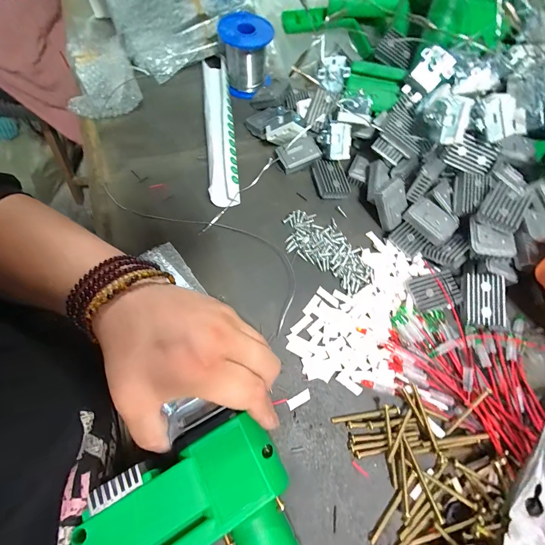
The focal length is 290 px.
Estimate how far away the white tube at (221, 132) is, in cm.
33.5
